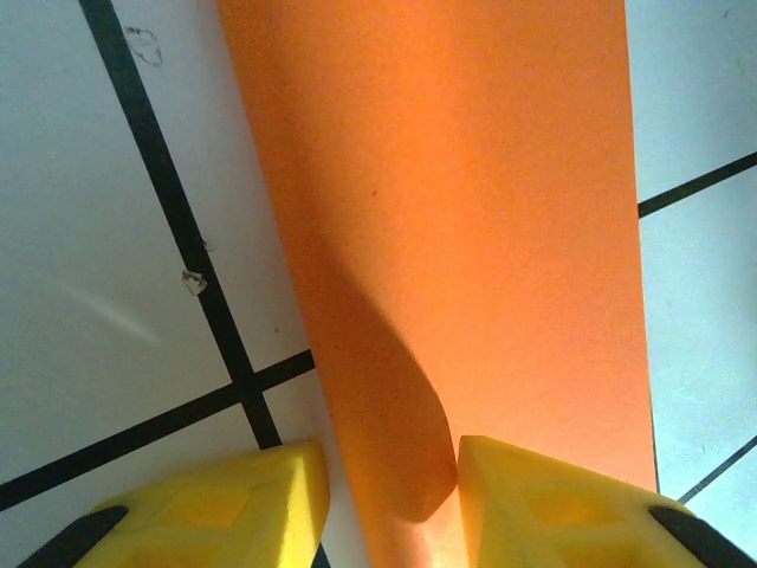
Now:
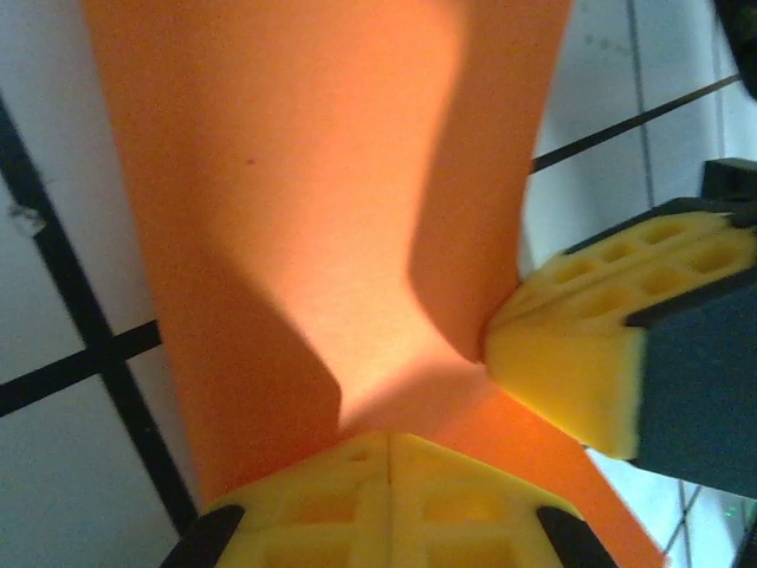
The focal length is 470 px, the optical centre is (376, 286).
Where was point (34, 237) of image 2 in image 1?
[199, 295]
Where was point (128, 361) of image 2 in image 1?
[264, 392]
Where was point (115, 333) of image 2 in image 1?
[255, 370]
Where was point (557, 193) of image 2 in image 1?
[699, 222]
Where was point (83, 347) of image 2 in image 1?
[230, 381]
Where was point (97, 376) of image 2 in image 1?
[239, 405]
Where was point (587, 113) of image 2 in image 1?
[753, 127]
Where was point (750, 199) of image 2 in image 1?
out of view
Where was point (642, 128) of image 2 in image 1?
out of view
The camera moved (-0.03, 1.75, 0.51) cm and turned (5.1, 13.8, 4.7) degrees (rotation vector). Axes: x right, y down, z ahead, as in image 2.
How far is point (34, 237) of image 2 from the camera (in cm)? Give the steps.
Match in image 1: (199, 295)
Lens distortion: small
Corrected for the turn = (199, 295) rotated by (-5.1, -13.8, -4.7) degrees = (55, 363)
Parallax in y = 363 − 237 = 126 px
Pixels from centre = 363 − 286 = 77 px
Depth = (focal length × move down − pixels from centre × move ahead) / parallax = (470 × 1.75 − 77 × 0.51) / 126 = (822.5 − 39.27) / 126 = 783.23 / 126 = 6.2 cm
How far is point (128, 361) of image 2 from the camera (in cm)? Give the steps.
Match in image 1: (264, 392)
Lens distortion: small
Corrected for the turn = (264, 392) rotated by (-5.1, -13.8, -4.7) degrees = (142, 464)
Parallax in y = 464 − 361 = 103 px
Pixels from centre = 464 − 286 = 178 px
Depth = (focal length × move down − pixels from centre × move ahead) / parallax = (470 × 1.75 − 178 × 0.51) / 103 = (822.5 − 90.78) / 103 = 731.72 / 103 = 7.1 cm
